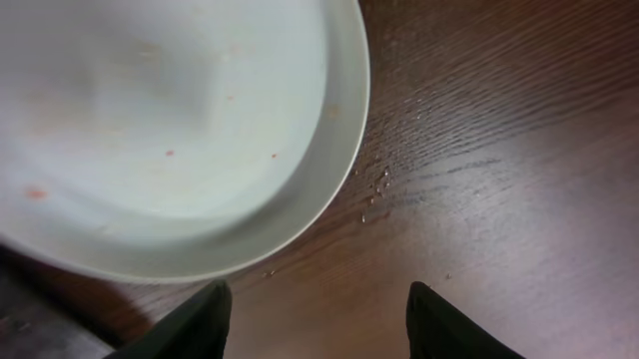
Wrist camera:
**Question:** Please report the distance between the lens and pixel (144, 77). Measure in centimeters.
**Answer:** 15.7 centimeters.

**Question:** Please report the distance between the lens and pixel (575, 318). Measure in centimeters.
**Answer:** 27.0 centimeters.

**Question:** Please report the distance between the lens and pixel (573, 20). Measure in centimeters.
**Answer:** 17.3 centimeters.

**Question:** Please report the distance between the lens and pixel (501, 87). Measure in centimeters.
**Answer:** 18.4 centimeters.

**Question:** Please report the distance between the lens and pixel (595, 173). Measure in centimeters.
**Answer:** 21.4 centimeters.

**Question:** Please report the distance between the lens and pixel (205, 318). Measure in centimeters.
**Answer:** 7.6 centimeters.

